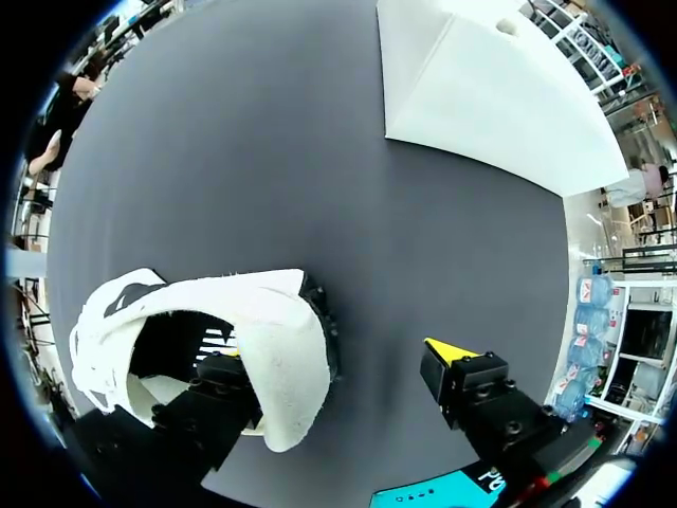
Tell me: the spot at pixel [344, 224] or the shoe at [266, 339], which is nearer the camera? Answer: shoe at [266, 339]
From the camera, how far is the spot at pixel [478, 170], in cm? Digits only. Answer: 20
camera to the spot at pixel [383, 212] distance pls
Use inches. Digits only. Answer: 7
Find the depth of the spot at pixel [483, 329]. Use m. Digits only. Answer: 0.19
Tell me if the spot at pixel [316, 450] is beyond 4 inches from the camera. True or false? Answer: true
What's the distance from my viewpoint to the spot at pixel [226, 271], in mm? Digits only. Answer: 157
